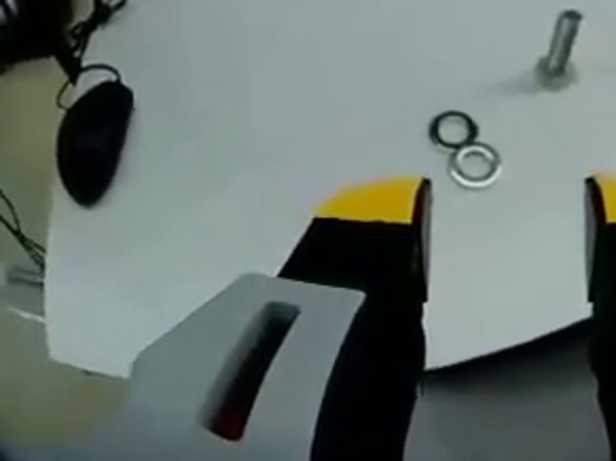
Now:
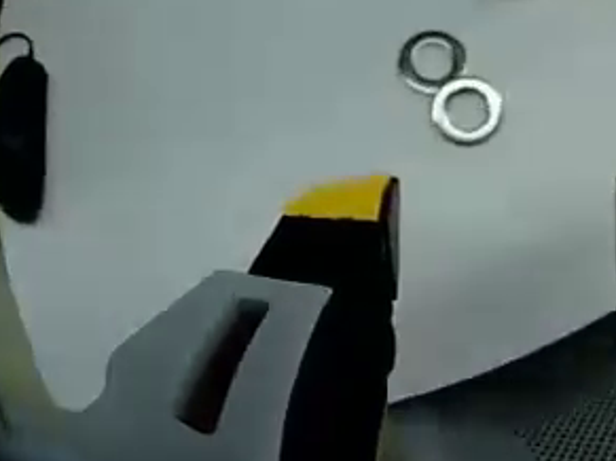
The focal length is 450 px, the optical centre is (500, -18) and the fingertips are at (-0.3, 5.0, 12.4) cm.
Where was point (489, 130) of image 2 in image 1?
[492, 181]
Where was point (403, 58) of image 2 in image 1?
[432, 127]
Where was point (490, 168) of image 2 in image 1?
[493, 206]
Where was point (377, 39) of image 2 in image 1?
[414, 113]
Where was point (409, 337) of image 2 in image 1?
[432, 335]
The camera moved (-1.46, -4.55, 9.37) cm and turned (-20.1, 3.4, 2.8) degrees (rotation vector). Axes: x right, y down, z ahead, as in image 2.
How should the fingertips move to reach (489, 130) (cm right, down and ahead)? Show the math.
In image 1: (492, 181)
Lens distortion: too large to triangulate
Depth ≈ 21.7 cm
Right of the camera ≈ -0.6 cm
Down from the camera ≈ 7.5 cm
Offset = (right, down, depth) - fingertips = (-0.6, 7.5, 21.7) - (-0.3, 5.0, 12.4) = (-0.3, 2.5, 9.3) cm
Between the fingers? no
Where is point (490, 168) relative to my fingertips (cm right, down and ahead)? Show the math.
In image 1: (493, 206)
Lens distortion: too large to triangulate
Depth ≈ 20.8 cm
Right of the camera ≈ -0.5 cm
Down from the camera ≈ 9.2 cm
Offset = (right, down, depth) - fingertips = (-0.5, 9.2, 20.8) - (-0.3, 5.0, 12.4) = (-0.2, 4.2, 8.4) cm
Between the fingers? no
